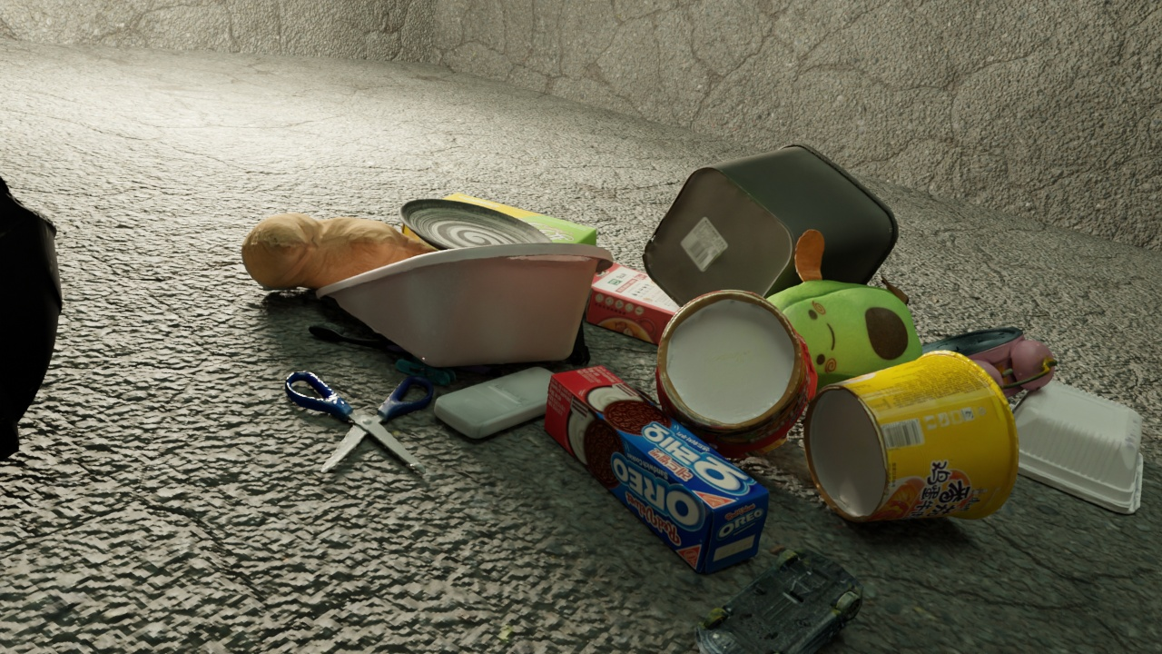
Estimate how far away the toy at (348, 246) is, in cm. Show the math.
Edges: (241, 255), (433, 248)
Actual size ≈ 20.4 cm
Size in the image = √((433 - 241)² + (255 - 248)²) = 192 px
Focal length ≈ 830 px
Distance from the camera = focal length × actual size / size in the image = 830 × 20.4 / 192 = 88.2 cm
